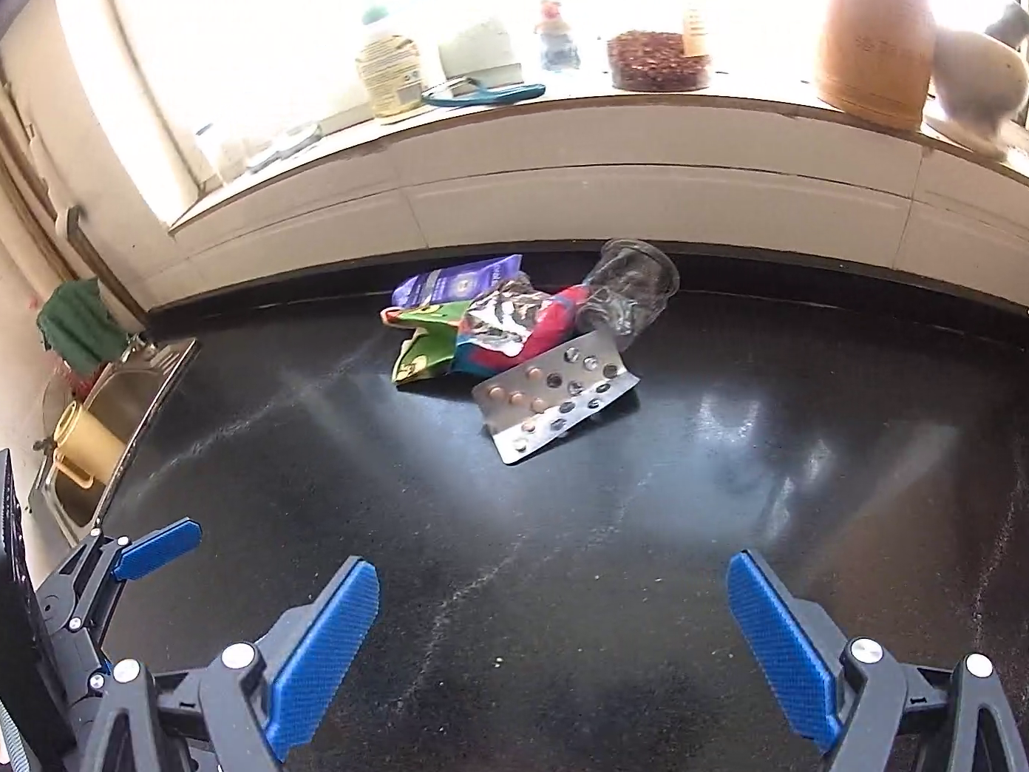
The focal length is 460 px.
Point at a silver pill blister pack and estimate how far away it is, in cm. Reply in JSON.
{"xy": [555, 398], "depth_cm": 32.7}
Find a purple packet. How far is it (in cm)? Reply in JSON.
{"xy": [457, 279], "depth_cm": 38.4}
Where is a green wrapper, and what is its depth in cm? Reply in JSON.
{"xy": [422, 342], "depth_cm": 37.2}
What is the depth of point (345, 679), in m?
0.242
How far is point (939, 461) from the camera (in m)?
0.242
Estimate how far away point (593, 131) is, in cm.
28.7
